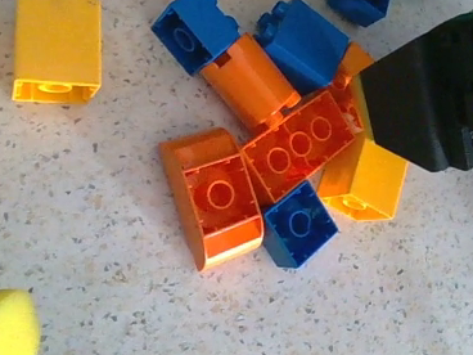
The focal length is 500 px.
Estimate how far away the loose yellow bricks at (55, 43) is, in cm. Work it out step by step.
Actual span ≈ 3.3 cm
Opposite edges: (14, 42), (102, 46)
Apparent span = √((102 − 14)² + (46 − 42)²) = 88 px
Distance from the camera = focal length × actual span / apparent span = 500 × 3.3 / 88 = 18.8 cm
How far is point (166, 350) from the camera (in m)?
0.23
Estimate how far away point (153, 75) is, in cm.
24.7
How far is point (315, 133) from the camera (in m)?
0.27
